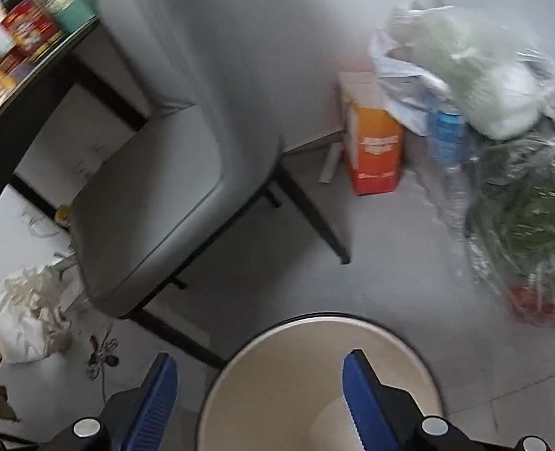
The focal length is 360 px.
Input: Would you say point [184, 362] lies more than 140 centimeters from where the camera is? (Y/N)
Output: N.
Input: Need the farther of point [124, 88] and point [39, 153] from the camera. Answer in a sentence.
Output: It's point [39, 153].
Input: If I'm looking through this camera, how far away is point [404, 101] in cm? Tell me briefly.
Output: 68.2 centimeters from the camera.
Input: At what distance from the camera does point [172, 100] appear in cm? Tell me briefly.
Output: Maybe 75.5 centimeters.
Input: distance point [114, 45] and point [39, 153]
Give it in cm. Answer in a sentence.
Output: The distance is about 48.7 centimeters.
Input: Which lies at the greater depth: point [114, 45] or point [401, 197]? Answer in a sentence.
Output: Point [401, 197] is farther.
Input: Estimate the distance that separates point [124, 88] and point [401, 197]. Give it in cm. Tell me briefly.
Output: 75.4 centimeters
